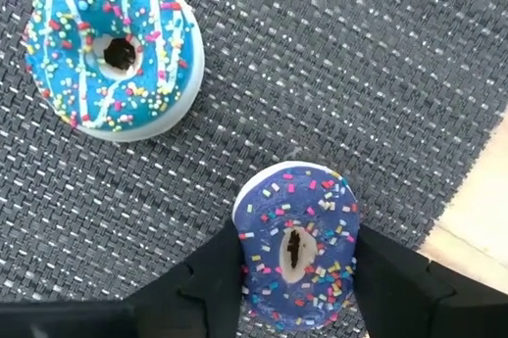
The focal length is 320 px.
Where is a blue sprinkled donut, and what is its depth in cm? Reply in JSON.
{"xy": [117, 57], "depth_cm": 9.6}
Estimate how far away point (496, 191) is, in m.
0.111
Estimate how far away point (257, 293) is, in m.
0.089
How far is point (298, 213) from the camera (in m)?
0.089
